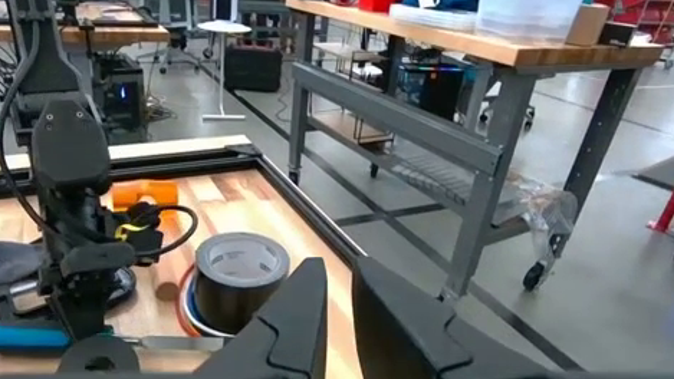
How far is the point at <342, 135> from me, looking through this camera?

2.21 m

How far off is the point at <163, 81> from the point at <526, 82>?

3.81 m

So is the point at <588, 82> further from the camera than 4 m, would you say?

yep

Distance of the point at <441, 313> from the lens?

0.08 m

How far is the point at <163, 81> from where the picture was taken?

4.37 m

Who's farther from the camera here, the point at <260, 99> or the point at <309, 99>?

the point at <260, 99>

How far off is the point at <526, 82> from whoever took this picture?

1.35 m

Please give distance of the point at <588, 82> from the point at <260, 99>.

3.85 m

